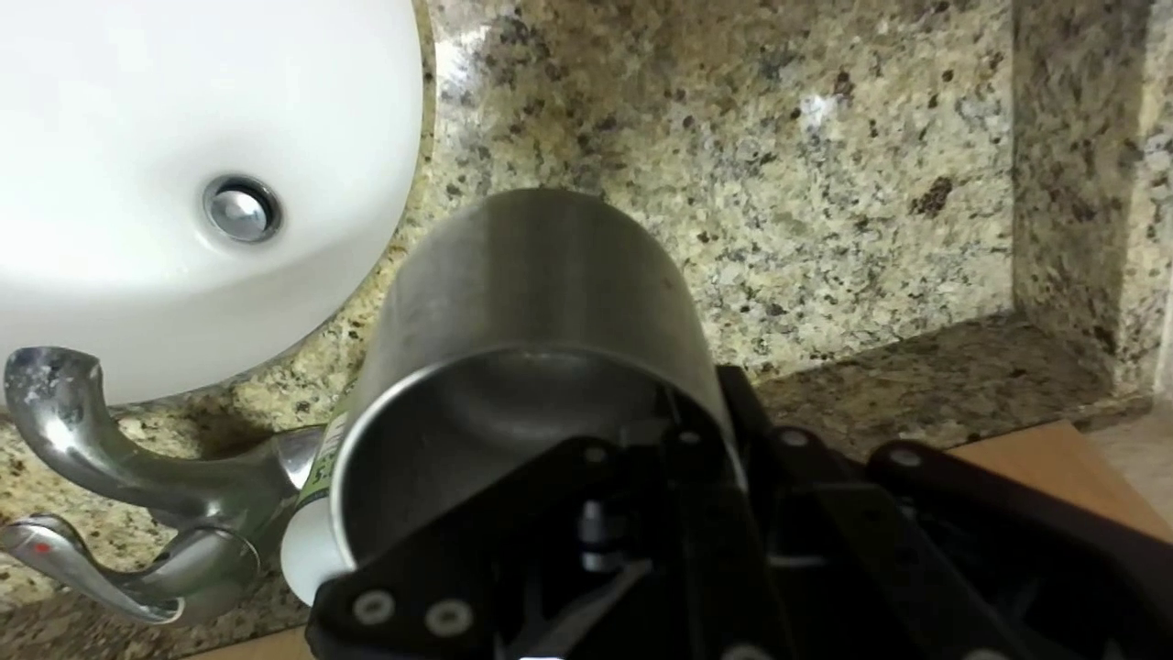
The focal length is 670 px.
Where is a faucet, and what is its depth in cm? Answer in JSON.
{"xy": [225, 498], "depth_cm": 35.1}
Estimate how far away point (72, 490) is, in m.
0.41
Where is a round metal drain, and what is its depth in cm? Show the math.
Location: (242, 209)
Edge pixels: (203, 209), (280, 209)
Size in the image = 280 - 203 = 77 px
Physical size ~ 3.7 cm
Distance = focal length * physical size / size in the image = 670 * 3.7 / 77 = 32.2 cm
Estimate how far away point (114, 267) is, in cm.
34.2
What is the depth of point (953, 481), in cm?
11.3
